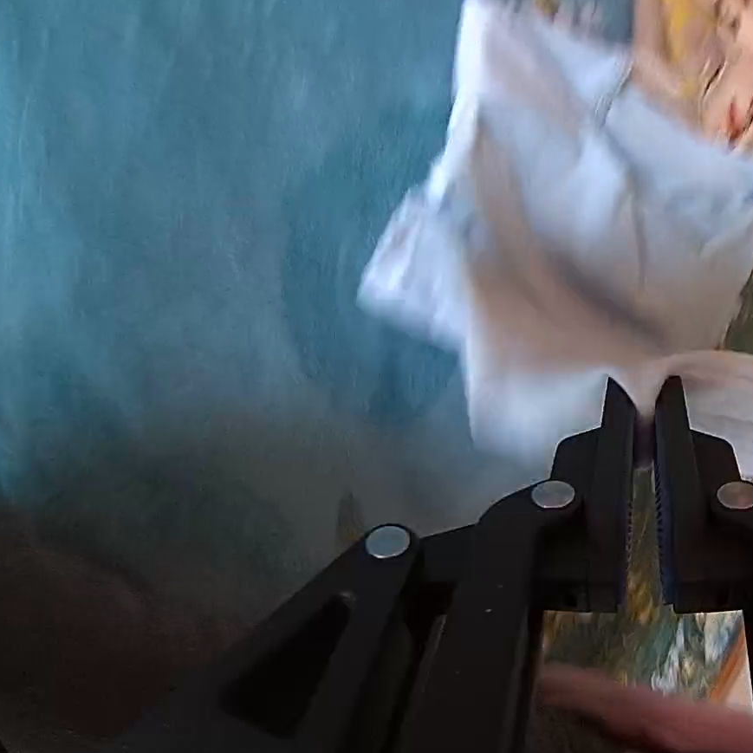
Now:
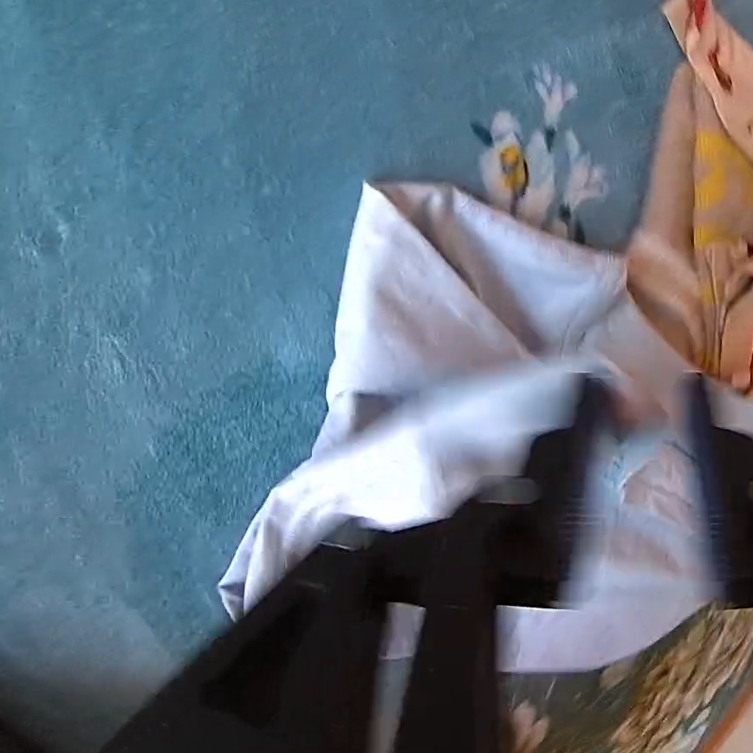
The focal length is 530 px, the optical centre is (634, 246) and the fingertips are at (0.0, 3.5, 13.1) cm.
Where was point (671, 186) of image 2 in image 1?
[650, 21]
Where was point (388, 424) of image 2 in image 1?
[493, 145]
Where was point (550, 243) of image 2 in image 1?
[582, 38]
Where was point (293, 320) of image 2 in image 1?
[425, 72]
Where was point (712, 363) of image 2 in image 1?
[702, 123]
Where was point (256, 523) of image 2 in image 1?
[404, 211]
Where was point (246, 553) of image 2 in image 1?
[402, 229]
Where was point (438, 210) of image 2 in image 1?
[512, 8]
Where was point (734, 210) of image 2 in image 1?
[696, 36]
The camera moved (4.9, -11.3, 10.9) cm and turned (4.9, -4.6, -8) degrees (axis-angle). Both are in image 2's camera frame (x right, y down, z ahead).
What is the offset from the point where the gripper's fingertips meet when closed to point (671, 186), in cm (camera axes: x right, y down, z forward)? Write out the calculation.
Match in image 1: (650, 21)
Lens distortion: too large to triangulate
Estimated depth ≈ 33.0 cm
Right of the camera = (x - centre x) · depth / focal length = (671 - 634) · 33.0 / 530 = 2.3 cm
Down from the camera = (y - centre y) · depth / focal length = (186 - 246) · 33.0 / 530 = -3.7 cm
From the fingertips = (right, down, depth) - fingertips = (2.3, -3.7, 33.0) - (0.0, 3.5, 13.1) = (2.3, -7.2, 19.9) cm
Would the fingertips close on that exact spot? no
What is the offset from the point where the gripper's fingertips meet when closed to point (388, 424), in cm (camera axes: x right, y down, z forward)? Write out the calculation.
Match in image 1: (493, 145)
Lens distortion: too large to triangulate
Estimated depth ≈ 18.0 cm
Right of the camera ≈ -9.5 cm
Down from the camera ≈ 6.8 cm
From the fingertips = (right, down, depth) - fingertips = (-9.5, 6.8, 18.0) - (0.0, 3.5, 13.1) = (-9.5, 3.3, 4.9) cm
Would the fingertips close on that exact spot? no
